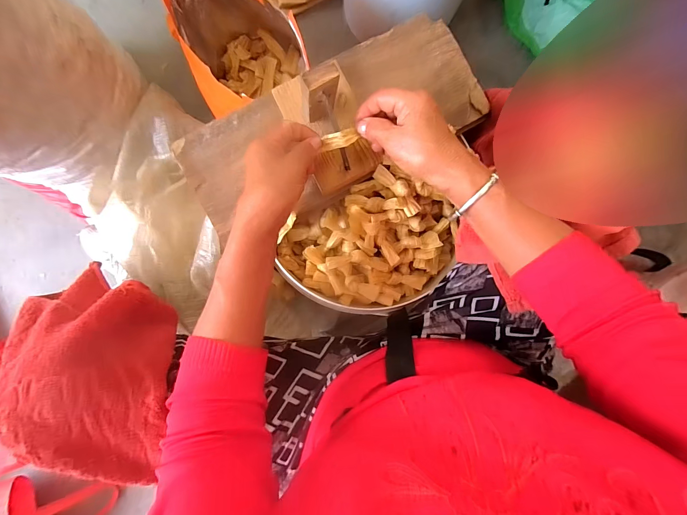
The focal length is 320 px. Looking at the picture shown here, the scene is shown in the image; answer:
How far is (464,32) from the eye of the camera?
75.5 centimetres

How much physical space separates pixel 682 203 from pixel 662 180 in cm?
6.6

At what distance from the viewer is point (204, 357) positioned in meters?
0.287

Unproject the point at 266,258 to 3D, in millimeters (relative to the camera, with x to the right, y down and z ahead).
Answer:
(-76, 1, 320)

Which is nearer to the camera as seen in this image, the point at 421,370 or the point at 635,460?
the point at 635,460

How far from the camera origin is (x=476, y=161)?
0.303 metres

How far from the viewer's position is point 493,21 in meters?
0.754

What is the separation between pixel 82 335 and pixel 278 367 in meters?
0.207

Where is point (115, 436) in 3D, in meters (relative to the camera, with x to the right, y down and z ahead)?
(-0.221, 0.174, 0.312)

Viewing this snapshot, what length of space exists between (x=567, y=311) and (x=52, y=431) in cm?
47.6

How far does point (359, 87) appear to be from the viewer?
0.421 meters

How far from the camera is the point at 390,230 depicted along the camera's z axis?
0.447m

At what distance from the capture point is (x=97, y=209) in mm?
514

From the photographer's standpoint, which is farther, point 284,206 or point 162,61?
point 162,61

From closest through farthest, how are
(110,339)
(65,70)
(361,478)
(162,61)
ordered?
(361,478) < (110,339) < (65,70) < (162,61)

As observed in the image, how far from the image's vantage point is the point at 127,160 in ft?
1.894

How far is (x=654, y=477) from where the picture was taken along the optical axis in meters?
0.169

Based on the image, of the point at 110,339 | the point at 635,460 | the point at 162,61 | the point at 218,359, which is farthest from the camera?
the point at 162,61

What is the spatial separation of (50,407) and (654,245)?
45.61 inches

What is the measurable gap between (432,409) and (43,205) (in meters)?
0.928

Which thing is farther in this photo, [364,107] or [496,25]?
[496,25]

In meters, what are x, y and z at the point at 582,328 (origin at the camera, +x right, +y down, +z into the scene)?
(0.211, 0.063, 0.284)

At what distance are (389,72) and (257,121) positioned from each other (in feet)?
0.607
